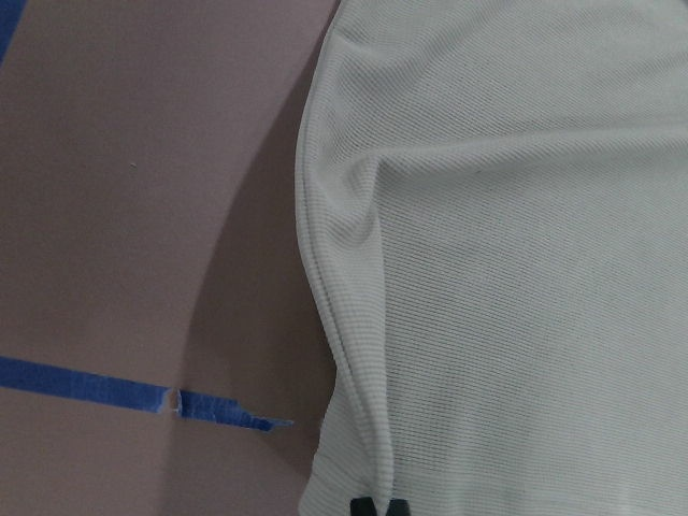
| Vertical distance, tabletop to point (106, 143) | 0.0 inches |
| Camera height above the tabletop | 8.1 inches |
